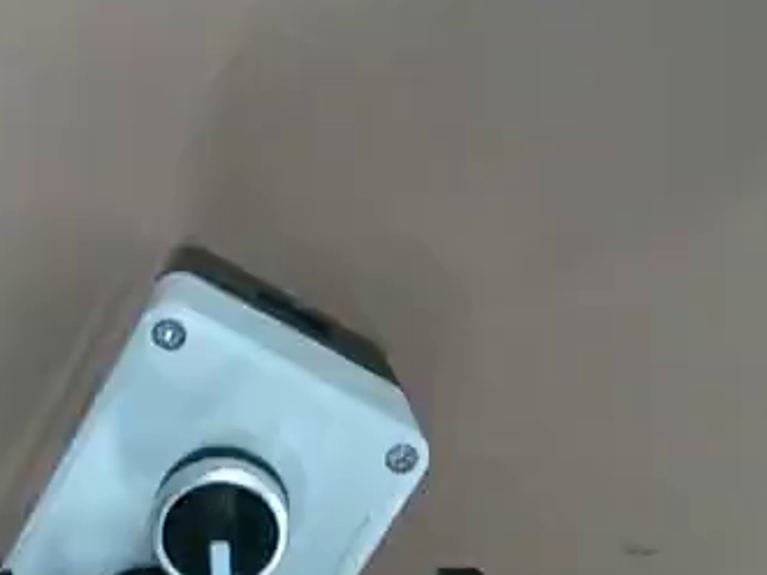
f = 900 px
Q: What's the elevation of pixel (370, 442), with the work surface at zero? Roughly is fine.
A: Measured up from the work surface, pixel (370, 442) is at 7 centimeters.
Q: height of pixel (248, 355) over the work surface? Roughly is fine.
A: Relative to the work surface, the height of pixel (248, 355) is 7 centimeters.
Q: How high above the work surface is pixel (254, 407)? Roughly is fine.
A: Pixel (254, 407) is 7 centimeters above the work surface.
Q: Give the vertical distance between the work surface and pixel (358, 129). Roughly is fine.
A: Measured up from the work surface, pixel (358, 129) is at 0 centimeters.
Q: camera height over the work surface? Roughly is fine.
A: The camera is 25 centimeters above the work surface.
